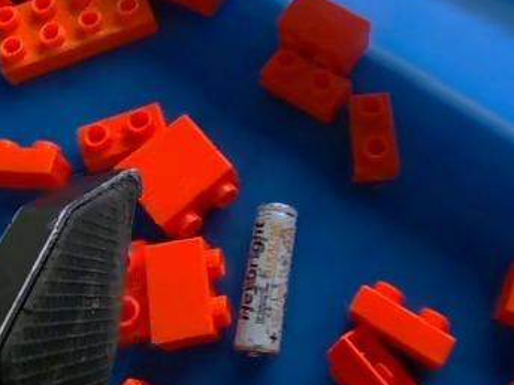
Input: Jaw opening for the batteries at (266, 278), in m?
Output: 0.013 m.
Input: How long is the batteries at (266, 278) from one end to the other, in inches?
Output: 1.8 in.
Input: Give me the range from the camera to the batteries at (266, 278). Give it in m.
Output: 0.174 m.
